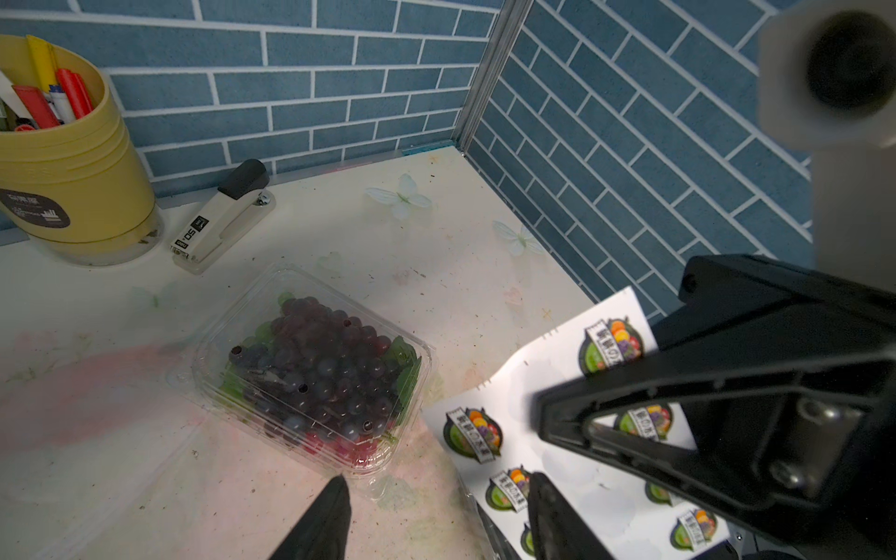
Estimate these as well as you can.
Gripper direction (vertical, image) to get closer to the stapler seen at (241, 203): up.
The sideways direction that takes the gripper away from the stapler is right.
